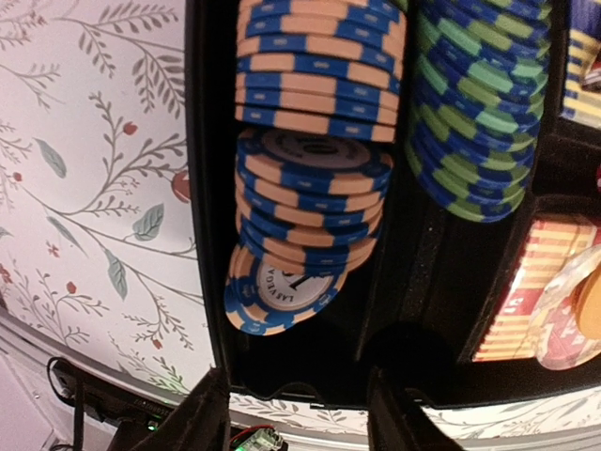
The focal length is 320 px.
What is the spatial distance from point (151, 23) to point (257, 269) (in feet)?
0.307

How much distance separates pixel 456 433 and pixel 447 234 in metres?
0.178

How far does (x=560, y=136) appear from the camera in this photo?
0.072 metres

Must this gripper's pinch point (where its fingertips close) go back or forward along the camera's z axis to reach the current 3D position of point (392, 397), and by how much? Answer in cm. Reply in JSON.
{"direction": "back", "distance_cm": 2.2}

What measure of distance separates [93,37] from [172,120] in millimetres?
51

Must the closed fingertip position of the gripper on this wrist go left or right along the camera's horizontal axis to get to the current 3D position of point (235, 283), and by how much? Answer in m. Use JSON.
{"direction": "left", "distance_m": 0.019}

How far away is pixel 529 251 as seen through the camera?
86 mm

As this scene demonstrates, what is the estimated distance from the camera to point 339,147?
0.076 meters

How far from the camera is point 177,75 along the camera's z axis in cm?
9.9

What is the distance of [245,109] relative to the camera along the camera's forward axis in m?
0.065

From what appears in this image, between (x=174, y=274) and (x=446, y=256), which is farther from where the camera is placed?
(x=174, y=274)

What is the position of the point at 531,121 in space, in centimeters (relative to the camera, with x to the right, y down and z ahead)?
(5.7, -2.4, 6.1)

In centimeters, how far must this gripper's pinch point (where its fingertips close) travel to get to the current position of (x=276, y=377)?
2.4

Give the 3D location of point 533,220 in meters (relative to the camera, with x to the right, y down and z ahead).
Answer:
(0.075, 0.000, 0.083)

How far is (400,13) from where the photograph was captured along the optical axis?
0.182 ft

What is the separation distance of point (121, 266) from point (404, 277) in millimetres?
128

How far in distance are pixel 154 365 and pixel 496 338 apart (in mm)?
185

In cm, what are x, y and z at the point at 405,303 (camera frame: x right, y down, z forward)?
(4.4, 3.3, 12.2)

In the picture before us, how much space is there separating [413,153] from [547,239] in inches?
2.31

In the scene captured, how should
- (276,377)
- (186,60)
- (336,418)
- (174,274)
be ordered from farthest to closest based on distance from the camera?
(336,418), (174,274), (276,377), (186,60)

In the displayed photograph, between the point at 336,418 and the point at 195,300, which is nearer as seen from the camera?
the point at 195,300

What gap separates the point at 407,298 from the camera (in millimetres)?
121

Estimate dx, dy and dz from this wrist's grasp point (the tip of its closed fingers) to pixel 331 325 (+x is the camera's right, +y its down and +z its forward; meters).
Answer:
(0.013, -0.010, 0.029)

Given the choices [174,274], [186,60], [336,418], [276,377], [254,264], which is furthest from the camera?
[336,418]

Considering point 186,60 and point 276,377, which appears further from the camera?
point 276,377

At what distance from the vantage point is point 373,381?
91mm

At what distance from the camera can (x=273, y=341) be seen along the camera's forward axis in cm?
12.2
